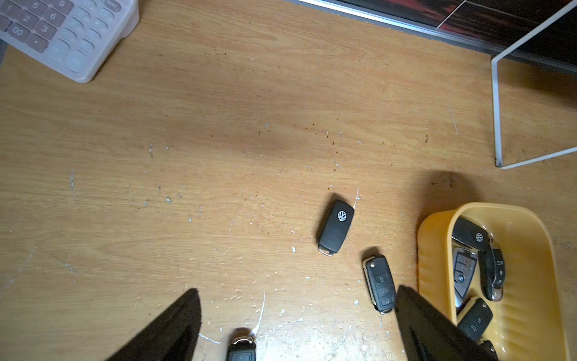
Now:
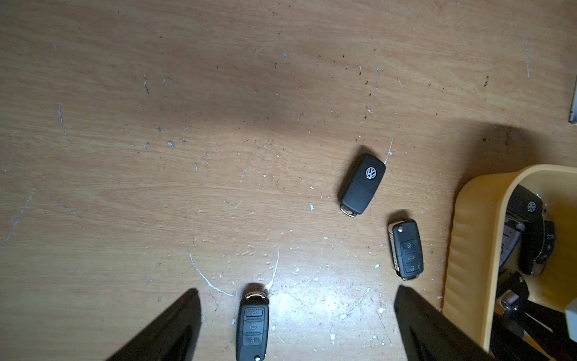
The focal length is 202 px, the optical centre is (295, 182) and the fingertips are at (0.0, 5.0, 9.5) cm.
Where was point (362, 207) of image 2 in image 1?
[337, 246]
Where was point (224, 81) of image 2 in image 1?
[217, 147]
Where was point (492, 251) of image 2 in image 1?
[447, 278]
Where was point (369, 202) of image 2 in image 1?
[343, 241]
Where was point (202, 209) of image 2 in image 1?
[193, 257]
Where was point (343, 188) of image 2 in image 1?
[319, 230]
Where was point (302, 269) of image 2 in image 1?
[287, 310]
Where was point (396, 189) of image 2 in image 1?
[366, 229]
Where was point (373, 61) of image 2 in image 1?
[337, 127]
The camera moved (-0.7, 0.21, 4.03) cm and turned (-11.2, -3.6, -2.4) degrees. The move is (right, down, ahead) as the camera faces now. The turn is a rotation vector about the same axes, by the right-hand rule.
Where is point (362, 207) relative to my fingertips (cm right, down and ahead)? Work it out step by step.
Same point in image 1: (337, 246)
Lens distortion: small
Without the rotation = (337, 246) rotated by (11.2, 3.6, 2.4) degrees = (347, 207)
Disparity in x = 347 - 362 = -15 px
Pixels from centre = 347 - 295 = 52 px
Depth = (focal length * move right - pixels from centre * move ahead) / disparity = (202 * (-0.7) - 52 * 4.03) / (-15) = (-141.4 - 209.56) / (-15) = -350.96 / (-15) = 23.4 cm
Right of the camera ≈ 7.8 cm
Down from the camera ≈ 2.7 cm
Offset = (right, down, depth) - fingertips = (7.8, 2.7, 23.4) - (0.0, 5.0, 9.5) = (7.8, -2.3, 13.9) cm
Is that point where the fingertips would close? no
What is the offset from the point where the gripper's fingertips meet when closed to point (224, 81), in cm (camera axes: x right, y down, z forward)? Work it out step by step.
Same point in image 1: (217, 147)
Lens distortion: small, but non-square pixels can throw off triangulation
Depth by eye ≈ 21.8 cm
Right of the camera ≈ -7.7 cm
Down from the camera ≈ -10.2 cm
Offset = (right, down, depth) - fingertips = (-7.7, -10.2, 21.8) - (0.0, 5.0, 9.5) = (-7.7, -15.2, 12.3) cm
Is that point where the fingertips would close? no
